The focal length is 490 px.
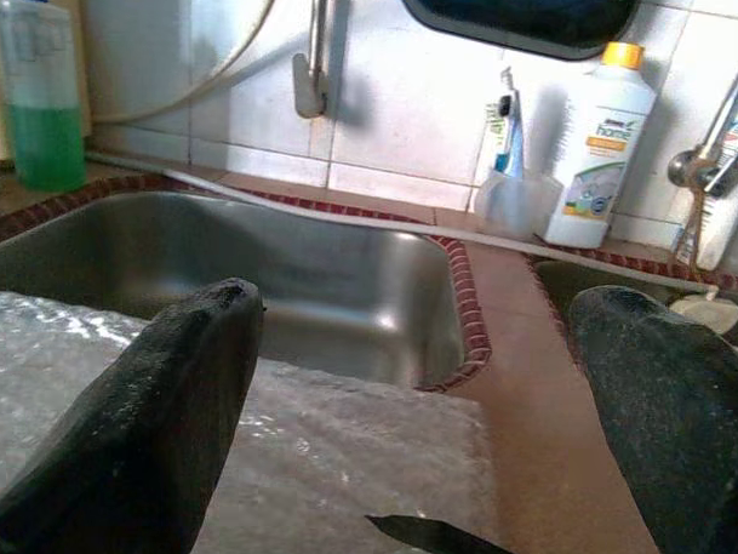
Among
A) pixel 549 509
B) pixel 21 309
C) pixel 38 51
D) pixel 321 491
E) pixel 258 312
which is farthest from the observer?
pixel 38 51

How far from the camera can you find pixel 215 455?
79 millimetres

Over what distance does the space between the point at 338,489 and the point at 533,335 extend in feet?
0.756

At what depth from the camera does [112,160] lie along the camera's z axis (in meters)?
0.592

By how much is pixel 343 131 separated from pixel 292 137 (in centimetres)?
6.7

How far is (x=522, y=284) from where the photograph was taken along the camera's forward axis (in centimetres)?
46.4

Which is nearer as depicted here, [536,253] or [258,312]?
[258,312]

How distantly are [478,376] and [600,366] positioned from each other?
23.2cm

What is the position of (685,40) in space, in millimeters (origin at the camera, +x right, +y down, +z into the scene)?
(360, -269, 545)

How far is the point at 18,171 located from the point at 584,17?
60.6 cm

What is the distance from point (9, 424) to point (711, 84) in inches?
28.05

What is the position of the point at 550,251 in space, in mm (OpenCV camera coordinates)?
(200, -28, 536)

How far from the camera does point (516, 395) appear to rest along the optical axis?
306mm

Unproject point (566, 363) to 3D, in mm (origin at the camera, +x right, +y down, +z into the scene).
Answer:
(142, 62, 350)

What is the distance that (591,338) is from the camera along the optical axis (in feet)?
0.319

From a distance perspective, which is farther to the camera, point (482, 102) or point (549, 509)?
point (482, 102)

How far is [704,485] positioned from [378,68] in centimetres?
59.4

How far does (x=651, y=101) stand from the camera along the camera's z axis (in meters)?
0.507

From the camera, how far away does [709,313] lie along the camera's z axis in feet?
1.853

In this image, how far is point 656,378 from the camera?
2.96 inches

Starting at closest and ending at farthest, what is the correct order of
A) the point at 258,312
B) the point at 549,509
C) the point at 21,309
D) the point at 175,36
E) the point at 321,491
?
the point at 258,312 < the point at 321,491 < the point at 549,509 < the point at 21,309 < the point at 175,36

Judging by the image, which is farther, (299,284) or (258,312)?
(299,284)

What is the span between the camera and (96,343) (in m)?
0.256
